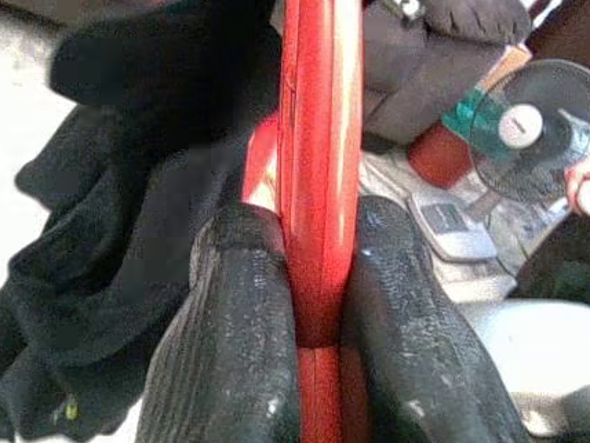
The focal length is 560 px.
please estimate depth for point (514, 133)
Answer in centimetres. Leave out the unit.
128.6
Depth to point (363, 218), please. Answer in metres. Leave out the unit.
0.080
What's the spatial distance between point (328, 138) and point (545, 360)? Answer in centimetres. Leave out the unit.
31.7
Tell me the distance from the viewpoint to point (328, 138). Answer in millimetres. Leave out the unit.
73
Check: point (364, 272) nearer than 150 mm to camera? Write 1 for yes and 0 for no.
1
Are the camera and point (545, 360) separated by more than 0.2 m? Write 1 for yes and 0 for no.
1
